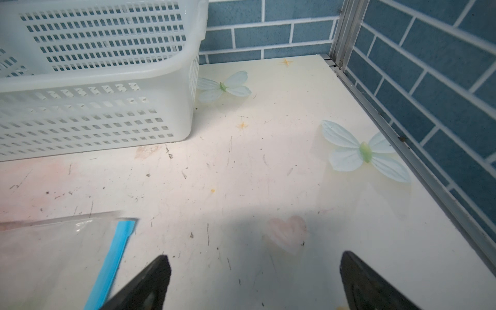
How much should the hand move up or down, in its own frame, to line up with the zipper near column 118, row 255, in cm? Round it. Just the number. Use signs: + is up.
-5

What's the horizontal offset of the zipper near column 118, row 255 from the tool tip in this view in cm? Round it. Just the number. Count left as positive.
+12

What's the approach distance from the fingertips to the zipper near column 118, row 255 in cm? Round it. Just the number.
4

